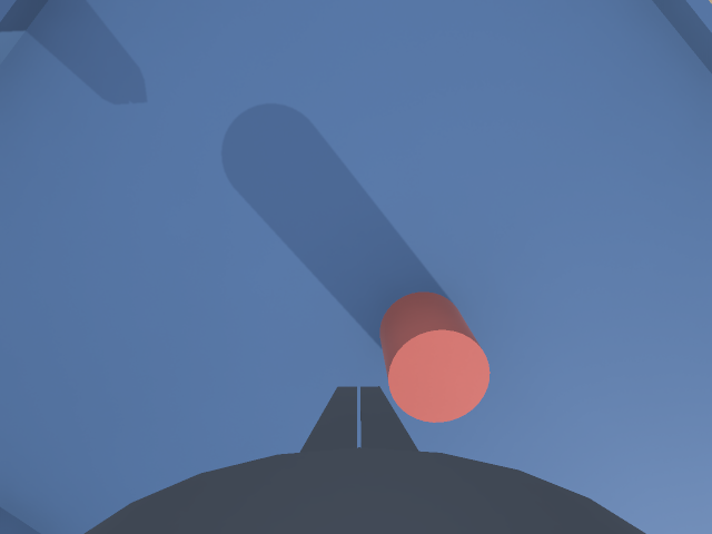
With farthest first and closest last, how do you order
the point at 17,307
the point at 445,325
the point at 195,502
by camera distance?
1. the point at 17,307
2. the point at 445,325
3. the point at 195,502

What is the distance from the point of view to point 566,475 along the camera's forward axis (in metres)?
0.197

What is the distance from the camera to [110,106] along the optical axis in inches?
6.25

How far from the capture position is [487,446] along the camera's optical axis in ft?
0.634

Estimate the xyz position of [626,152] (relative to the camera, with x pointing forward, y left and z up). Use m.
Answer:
(0.167, -0.081, 0.034)

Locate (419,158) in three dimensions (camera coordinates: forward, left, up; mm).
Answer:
(165, -19, 32)

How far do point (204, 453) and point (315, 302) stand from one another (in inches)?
2.64

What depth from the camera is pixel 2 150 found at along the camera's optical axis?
0.161 m

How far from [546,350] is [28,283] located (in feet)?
0.547

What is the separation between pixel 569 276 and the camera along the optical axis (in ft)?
0.581

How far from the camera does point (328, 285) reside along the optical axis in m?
0.175

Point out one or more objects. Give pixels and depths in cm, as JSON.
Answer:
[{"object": "cylinder", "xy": [432, 358], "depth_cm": 14.8}, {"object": "tray", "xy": [338, 196], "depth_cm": 16.8}]

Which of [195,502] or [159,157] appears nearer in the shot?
[195,502]

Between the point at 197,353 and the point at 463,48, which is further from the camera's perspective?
the point at 197,353

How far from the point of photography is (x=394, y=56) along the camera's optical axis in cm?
15.7

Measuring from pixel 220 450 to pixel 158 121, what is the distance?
109 millimetres

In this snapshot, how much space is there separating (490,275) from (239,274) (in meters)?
0.079

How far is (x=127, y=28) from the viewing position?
0.153 meters
